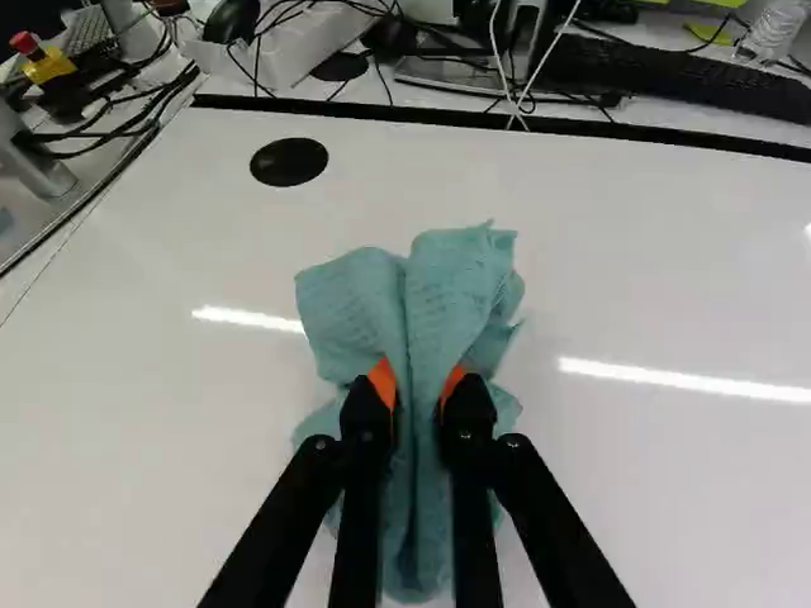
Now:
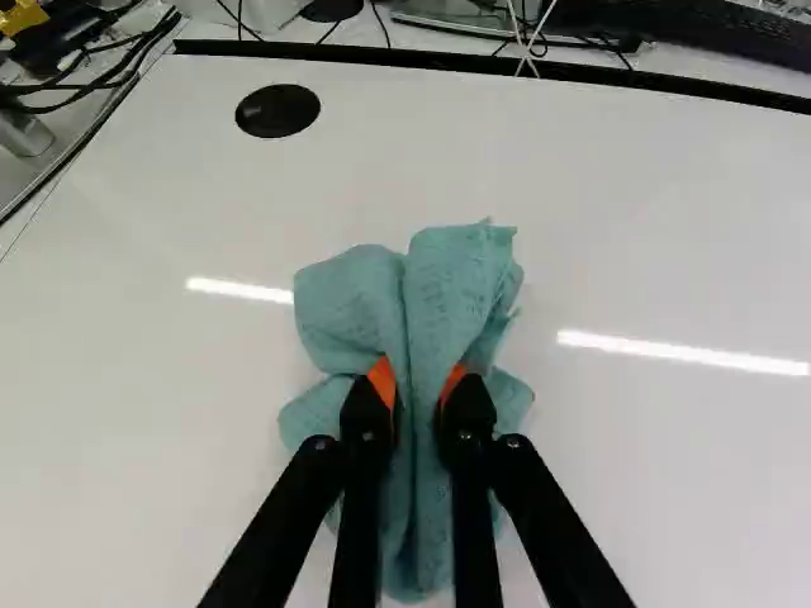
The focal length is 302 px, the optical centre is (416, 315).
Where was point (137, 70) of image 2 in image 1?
[158, 119]
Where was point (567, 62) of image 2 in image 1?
[553, 117]
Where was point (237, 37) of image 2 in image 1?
[253, 93]
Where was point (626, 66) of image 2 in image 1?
[608, 119]
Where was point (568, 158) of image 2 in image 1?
[556, 205]
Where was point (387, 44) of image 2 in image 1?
[389, 102]
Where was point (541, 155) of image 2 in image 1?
[531, 201]
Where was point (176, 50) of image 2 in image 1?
[195, 102]
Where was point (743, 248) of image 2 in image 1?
[724, 288]
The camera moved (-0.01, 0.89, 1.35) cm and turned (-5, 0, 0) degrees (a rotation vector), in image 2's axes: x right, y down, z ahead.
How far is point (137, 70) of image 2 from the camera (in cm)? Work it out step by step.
In image 1: (158, 119)
Lens distortion: too large to triangulate
Depth ~ 39.9 cm
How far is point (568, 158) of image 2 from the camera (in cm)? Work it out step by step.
In image 1: (556, 205)
Lens distortion: small
Corrected for the turn = (556, 205) rotated by (5, 0, 0) degrees = (561, 174)
Shift in y = 174 - 158 = 16 px
Pixels from centre = 174 - 315 = -141 px
Depth = (focal length * move down - pixels from centre * move ahead) / shift = (302 * 0.89 - (-141) * 1.35) / 16 = (268.78 - (-190.35)) / 16 = 459.13 / 16 = 28.7 cm
